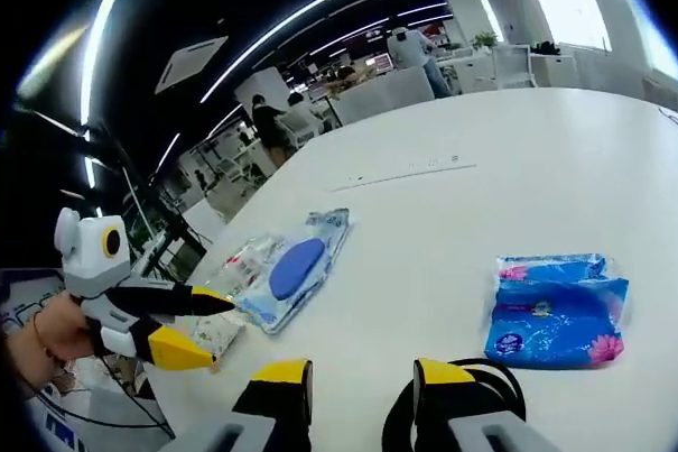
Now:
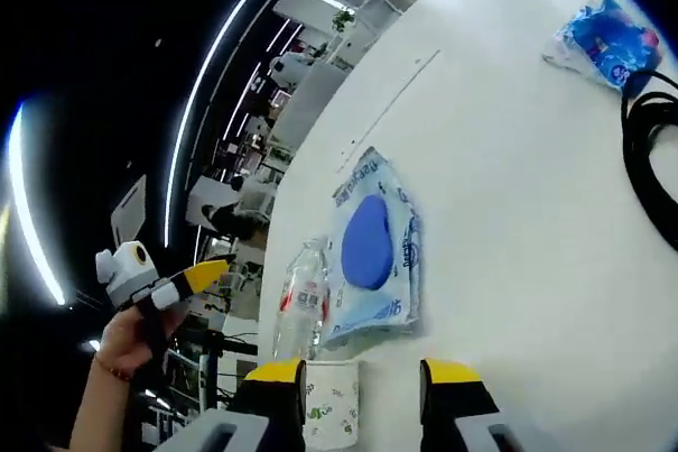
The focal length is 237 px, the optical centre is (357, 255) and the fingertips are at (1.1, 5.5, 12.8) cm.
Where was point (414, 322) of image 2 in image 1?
[274, 333]
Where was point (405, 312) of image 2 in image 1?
[272, 325]
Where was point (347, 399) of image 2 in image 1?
[222, 340]
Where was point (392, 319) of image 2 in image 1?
[265, 323]
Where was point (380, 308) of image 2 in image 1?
[267, 312]
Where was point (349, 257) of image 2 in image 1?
[279, 268]
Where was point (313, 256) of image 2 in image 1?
[268, 243]
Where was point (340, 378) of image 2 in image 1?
[225, 327]
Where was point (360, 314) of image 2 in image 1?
[258, 304]
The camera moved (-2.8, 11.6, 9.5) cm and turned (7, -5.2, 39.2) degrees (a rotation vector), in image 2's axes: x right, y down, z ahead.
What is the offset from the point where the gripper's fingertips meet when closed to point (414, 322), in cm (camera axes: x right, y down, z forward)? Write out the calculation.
In image 1: (274, 333)
Lens distortion: too large to triangulate
Estimated depth: about 17.3 cm
Right of the camera: about 4.4 cm
Down from the camera: about 5.2 cm
Offset = (right, down, depth) - fingertips = (4.4, 5.2, 17.3) - (1.1, 5.5, 12.8) = (3.3, -0.3, 4.5) cm
Between the fingers? no
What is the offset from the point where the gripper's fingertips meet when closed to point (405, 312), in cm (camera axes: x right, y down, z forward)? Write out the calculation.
In image 1: (272, 325)
Lens distortion: too large to triangulate
Estimated depth: about 16.5 cm
Right of the camera = (x - centre x) * depth / focal length = (405 - 357) * 16.5 / 237 = 3.3 cm
Down from the camera = (y - centre y) * depth / focal length = (312 - 255) * 16.5 / 237 = 4.0 cm
Offset = (right, down, depth) - fingertips = (3.3, 4.0, 16.5) - (1.1, 5.5, 12.8) = (2.2, -1.5, 3.7) cm
Between the fingers? no
